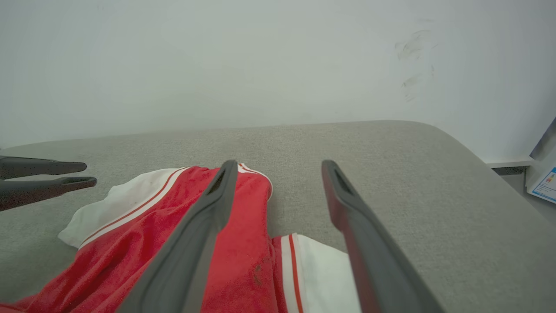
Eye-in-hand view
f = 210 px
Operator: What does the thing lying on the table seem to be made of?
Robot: It seems to be made of soft fabric.
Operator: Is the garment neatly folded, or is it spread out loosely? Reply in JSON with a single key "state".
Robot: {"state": "spread out loosely"}
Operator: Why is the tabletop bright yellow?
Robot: It isn't yellow; it's grey.
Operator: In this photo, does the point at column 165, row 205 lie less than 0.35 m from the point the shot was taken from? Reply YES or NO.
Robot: YES.
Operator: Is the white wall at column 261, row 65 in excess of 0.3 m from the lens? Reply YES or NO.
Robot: YES.
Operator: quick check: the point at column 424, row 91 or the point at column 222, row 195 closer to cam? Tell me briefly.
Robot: The point at column 222, row 195 sits closer.
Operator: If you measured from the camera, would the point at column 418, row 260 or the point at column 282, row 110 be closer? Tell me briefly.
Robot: Closer: the point at column 418, row 260
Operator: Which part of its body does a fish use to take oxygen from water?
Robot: A fish uses its gills to take oxygen from water.
